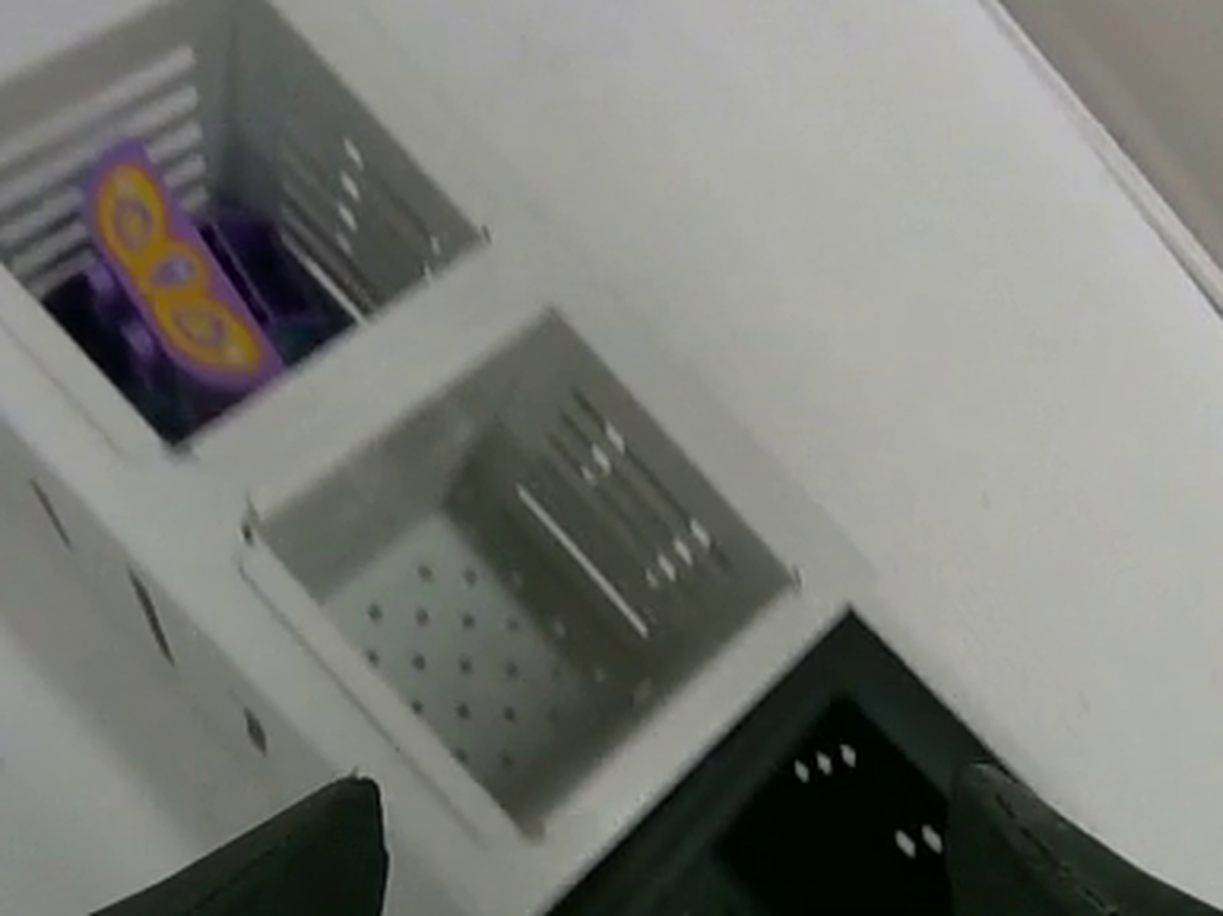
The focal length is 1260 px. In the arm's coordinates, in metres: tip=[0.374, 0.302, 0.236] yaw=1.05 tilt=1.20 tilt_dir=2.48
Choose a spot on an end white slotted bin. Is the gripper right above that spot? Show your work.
End white slotted bin: pixel (483, 565)
Going straight down, the gripper lands at: (526, 876)
Gap right in the image ~ 0.007 m, after correcting for the viewing angle (in raw pixels, the point is left of the landing spot)
Gap up in the image ~ 0.096 m
Image right, in the arm's axes = (cos(yaw), sin(yaw)) = (cos(1.05), sin(1.05)) = (0.498, 0.867)
Image up, in the arm's axes = (-sin(yaw), cos(yaw)) = (-0.867, 0.498)
Move = gap right * image right + gap up * image up = 0.007 * (0.498, 0.867) + 0.096 * (-0.867, 0.498) = (-0.080, 0.054) m
New position = tip + move = (0.374, 0.302) + (-0.080, 0.054) = (0.294, 0.356) m
Length of the move = sqrt((-0.080)**2 + 0.054**2) = 0.097 m
Lined up (within 0.02 m)? 0.097 >= 0.02, so no
